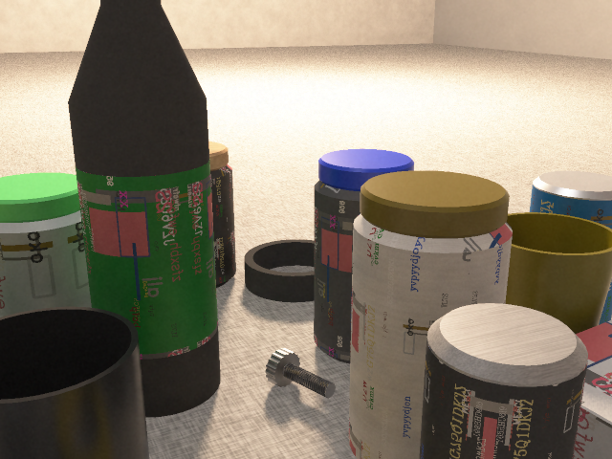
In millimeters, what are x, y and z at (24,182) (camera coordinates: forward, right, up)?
(459, -191, 32)

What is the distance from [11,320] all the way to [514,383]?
0.249 metres

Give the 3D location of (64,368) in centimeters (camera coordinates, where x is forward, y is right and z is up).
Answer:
(35.3, -12.6, -7.3)

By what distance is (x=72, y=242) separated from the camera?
1.439 ft

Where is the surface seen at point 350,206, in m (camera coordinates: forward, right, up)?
(0.422, 0.028, 0.015)

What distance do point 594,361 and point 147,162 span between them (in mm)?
254

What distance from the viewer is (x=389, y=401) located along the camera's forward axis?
328 mm

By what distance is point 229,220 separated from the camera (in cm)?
57.9

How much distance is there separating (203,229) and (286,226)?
1.192 feet

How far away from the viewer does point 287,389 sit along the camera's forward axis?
435mm

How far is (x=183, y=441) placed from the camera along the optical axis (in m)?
0.385

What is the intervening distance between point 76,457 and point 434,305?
6.58 inches

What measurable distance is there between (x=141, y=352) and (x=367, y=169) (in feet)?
0.576

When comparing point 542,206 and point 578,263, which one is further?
point 542,206

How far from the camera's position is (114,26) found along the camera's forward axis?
1.154 ft

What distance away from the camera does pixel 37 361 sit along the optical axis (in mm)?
347

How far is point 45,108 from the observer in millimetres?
1583

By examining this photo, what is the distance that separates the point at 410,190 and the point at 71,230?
23.4 cm

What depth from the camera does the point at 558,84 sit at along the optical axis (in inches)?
83.02

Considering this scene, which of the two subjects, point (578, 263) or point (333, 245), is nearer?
point (578, 263)
